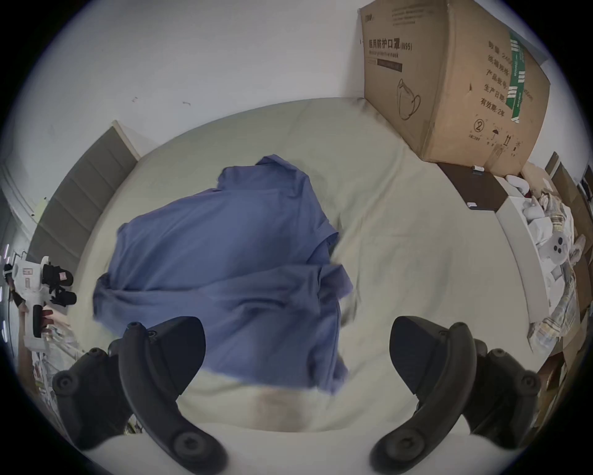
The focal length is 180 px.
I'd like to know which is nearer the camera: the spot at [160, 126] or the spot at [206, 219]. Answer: spot at [206, 219]
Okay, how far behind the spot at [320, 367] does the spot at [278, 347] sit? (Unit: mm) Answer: 27
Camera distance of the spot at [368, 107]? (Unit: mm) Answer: 551
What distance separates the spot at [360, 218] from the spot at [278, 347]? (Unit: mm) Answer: 225
